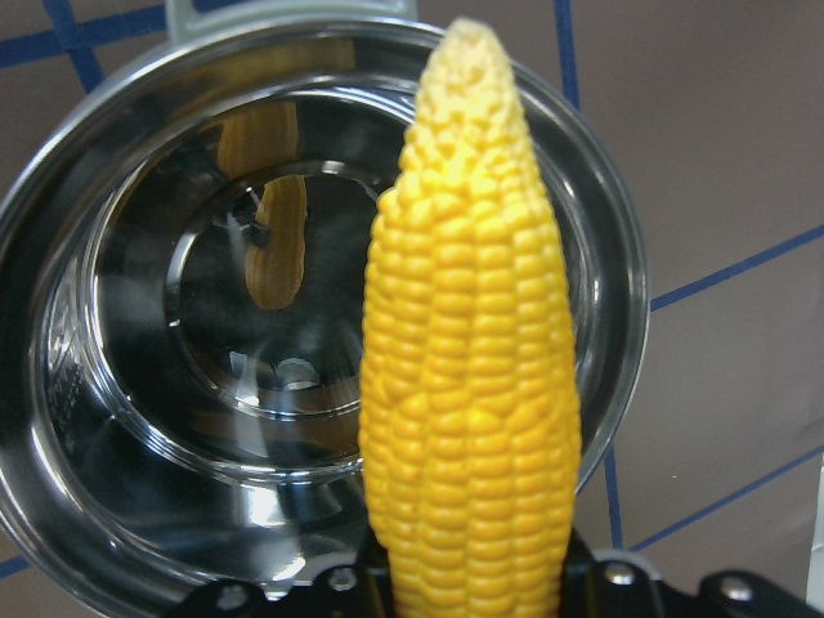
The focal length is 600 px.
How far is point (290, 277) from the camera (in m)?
0.310
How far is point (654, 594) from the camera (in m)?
0.107
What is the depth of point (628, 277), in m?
0.236
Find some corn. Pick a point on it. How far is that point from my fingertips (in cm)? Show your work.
Where the fingertips would meet: at (461, 525), depth ≈ 16.0 cm
Corn: at (470, 434), depth ≈ 10.4 cm
Forward = object depth - fingertip depth = 10.4 - 16.0 = -5.6 cm
Right of the fingertips ≈ -0.3 cm
Down from the fingertips ≈ -3.6 cm
Total distance = √(forward² + right² + down²) = √((-5.6)² + (-0.3)² + (-3.6)²) = 6.7 cm
